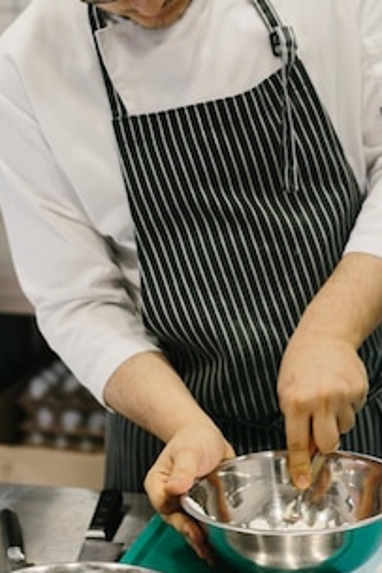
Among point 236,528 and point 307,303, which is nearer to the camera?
point 236,528

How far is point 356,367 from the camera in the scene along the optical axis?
1.68 meters

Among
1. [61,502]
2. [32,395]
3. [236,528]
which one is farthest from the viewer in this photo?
[32,395]

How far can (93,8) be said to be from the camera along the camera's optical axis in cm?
188

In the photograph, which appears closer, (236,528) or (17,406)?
(236,528)

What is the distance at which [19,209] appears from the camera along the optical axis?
194cm

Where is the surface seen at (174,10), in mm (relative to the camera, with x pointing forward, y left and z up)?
(1876, 20, 327)

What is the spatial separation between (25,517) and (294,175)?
20.3 inches

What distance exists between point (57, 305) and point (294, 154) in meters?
0.34

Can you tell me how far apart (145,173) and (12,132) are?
0.17 m

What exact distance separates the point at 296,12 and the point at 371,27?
9 centimetres

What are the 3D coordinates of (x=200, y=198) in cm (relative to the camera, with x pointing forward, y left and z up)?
(193, -1, 11)

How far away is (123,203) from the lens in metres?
1.92

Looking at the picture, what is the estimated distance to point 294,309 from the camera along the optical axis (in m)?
1.95

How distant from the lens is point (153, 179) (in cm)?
191

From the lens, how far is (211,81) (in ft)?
6.31

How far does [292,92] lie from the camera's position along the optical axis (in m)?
1.92

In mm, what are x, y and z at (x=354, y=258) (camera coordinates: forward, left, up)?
(1834, -188, 32)

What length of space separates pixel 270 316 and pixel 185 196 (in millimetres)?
179

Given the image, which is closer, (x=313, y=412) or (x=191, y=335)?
(x=313, y=412)

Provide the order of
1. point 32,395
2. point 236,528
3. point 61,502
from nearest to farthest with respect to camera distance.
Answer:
point 236,528 < point 61,502 < point 32,395

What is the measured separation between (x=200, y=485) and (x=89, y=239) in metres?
0.40

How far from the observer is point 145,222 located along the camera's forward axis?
75.6 inches
